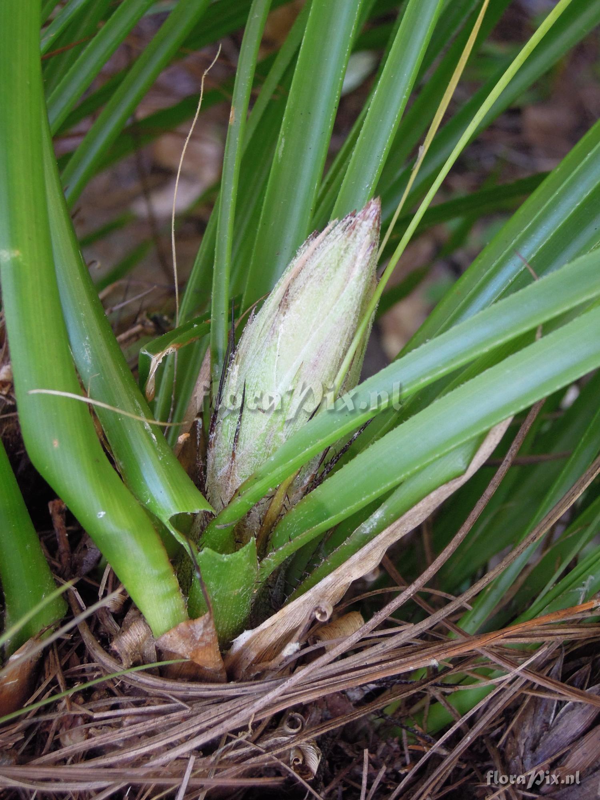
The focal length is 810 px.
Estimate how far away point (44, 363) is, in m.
0.19
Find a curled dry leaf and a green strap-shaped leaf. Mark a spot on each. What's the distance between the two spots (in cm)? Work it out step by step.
Curled dry leaf: pixel (340, 580), depth ≈ 23.2 cm
Green strap-shaped leaf: pixel (114, 376), depth ≈ 22.7 cm
Difference across the image ≈ 8.6 cm
Depth difference = 23.2 - 22.7 = 0.5 cm
Distance = √(difference across the image² + depth difference²) = √(8.6² + 0.5²) = 8.6 cm
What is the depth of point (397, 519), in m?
0.23
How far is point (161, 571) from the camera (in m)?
0.22
